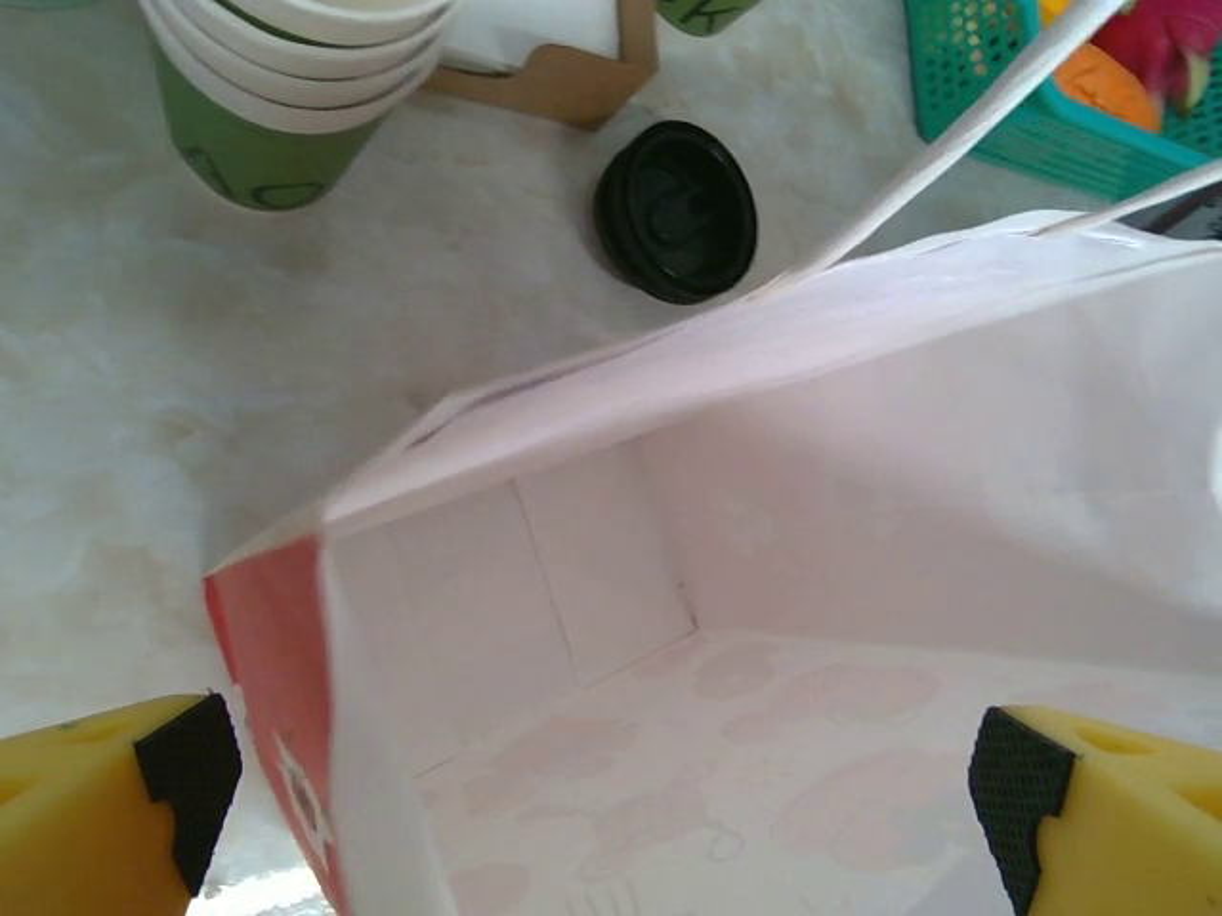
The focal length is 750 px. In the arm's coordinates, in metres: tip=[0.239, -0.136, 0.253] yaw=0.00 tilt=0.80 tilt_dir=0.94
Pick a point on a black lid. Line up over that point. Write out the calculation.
Black lid: pixel (676, 224)
Going straight down, the gripper lands at: (292, 632)
Gap right in the picture: about 0.172 m
Gap up in the picture: about 0.206 m
Picture right, in the arm's axes = (cos(yaw), sin(yaw)) = (cos(0.00), sin(0.00)) = (1.000, 0.000)
Picture up, in the arm's axes = (-sin(yaw), cos(yaw)) = (0.000, 1.000)
Move = gap right * picture right + gap up * picture up = 0.172 * (1.000, 0.000) + 0.206 * (0.000, 1.000) = (0.172, 0.206) m
Goal = tip + move = (0.239, -0.136) + (0.172, 0.206) = (0.411, 0.070) m
Distance to move = sqrt(0.172^2 + 0.206^2) = 0.268 m
Lined up already (within 0.02 m)? 0.268 >= 0.02, so no
